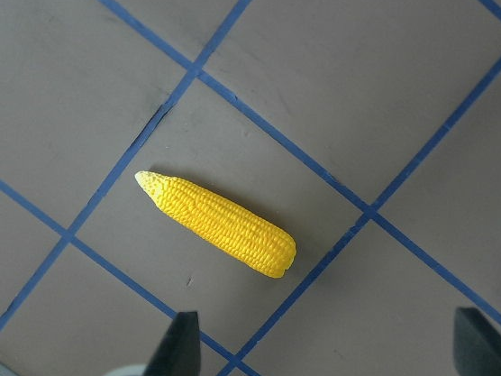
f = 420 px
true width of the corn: 4.5 cm
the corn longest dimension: 18.5 cm
